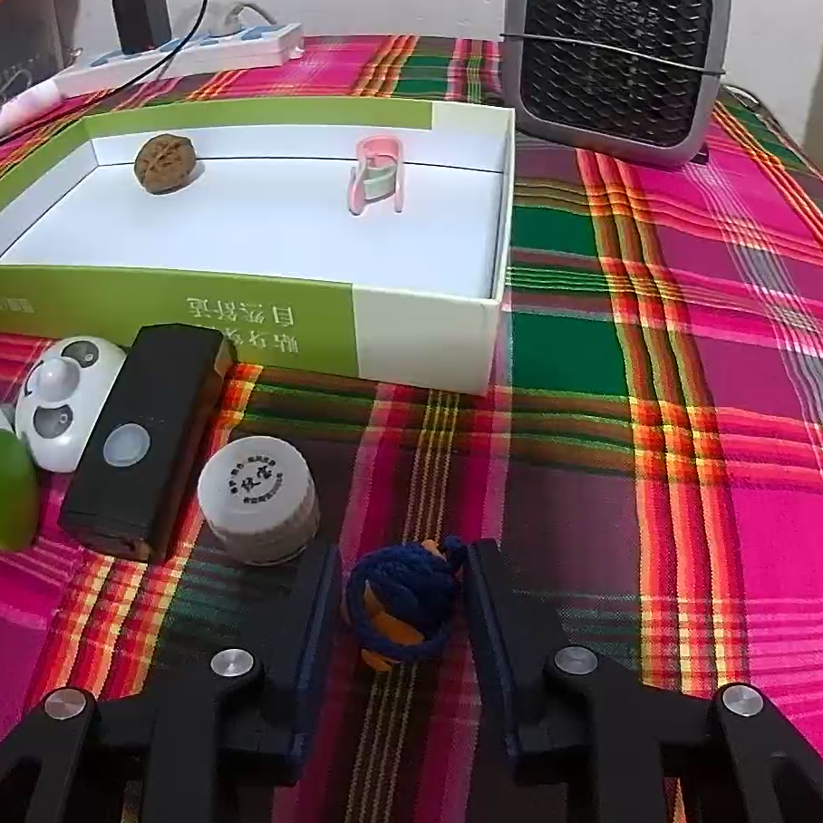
Judging by the image, how wide do you think the grey cap is in mm?

26 mm wide.

When you look at this photo, can you tell me which of the two, the walnut or the charger, is positioned farther away from the camera that took it?

That's the charger.

Distance between the blue-and-orange knitted ball at x=401, y=606 and the pink clip at x=375, y=176 please
I need it in mm.

179 mm or so.

